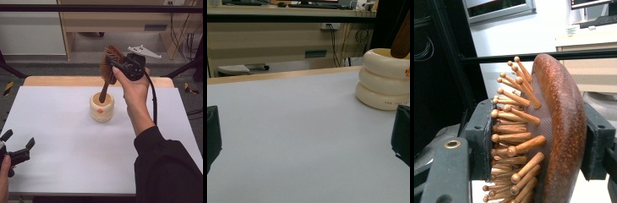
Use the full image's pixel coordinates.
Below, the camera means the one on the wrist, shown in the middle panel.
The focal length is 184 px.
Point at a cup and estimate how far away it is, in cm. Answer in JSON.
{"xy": [389, 79], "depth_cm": 32.1}
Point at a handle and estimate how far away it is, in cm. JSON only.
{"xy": [407, 28], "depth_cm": 33.2}
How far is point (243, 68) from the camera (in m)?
1.96
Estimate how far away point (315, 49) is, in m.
1.63
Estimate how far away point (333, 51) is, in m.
1.69
